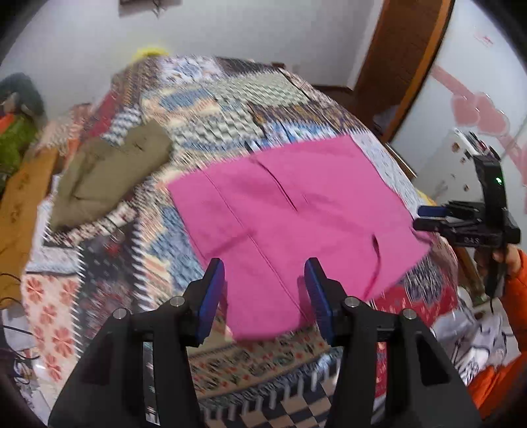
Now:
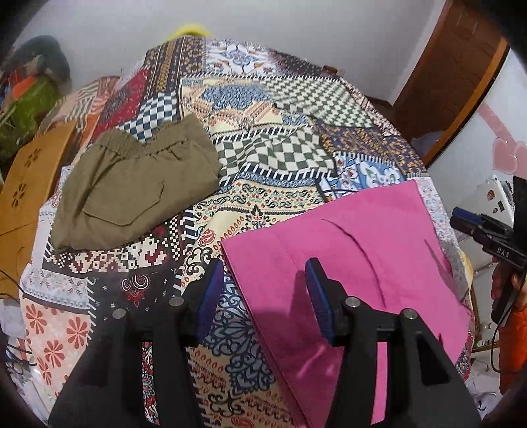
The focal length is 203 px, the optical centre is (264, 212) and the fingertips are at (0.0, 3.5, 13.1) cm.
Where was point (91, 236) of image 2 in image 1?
[80, 214]
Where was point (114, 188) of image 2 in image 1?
[96, 178]
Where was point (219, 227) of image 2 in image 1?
[167, 178]
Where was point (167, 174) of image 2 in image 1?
[133, 159]
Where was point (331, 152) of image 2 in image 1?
[262, 124]
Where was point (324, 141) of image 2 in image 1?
[258, 118]
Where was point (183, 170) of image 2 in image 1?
[144, 154]
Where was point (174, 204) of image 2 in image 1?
[138, 175]
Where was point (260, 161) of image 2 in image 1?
[200, 138]
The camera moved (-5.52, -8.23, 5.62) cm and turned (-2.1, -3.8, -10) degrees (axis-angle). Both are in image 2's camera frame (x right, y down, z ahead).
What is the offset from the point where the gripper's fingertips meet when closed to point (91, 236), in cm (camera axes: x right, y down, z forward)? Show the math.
Match in image 1: (80, 214)
Lens distortion: too large to triangulate
Depth by eye ≈ 17.4 cm
Right of the camera ≈ -20.6 cm
Down from the camera ≈ 3.0 cm
From the fingertips = (right, down, depth) - fingertips = (-20.6, 3.0, 17.4) - (0.0, 3.5, 13.1) = (-20.6, -0.5, 4.3) cm
If I closed now, would that point be between the fingertips? no
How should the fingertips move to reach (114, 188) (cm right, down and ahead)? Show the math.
Match in image 1: (96, 178)
Lens distortion: too large to triangulate
Depth by eye ≈ 20.9 cm
Right of the camera ≈ -19.5 cm
Down from the camera ≈ -3.1 cm
From the fingertips = (right, down, depth) - fingertips = (-19.5, -3.1, 20.9) - (0.0, 3.5, 13.1) = (-19.5, -6.6, 7.8) cm
If I closed now, would that point be between the fingertips? no
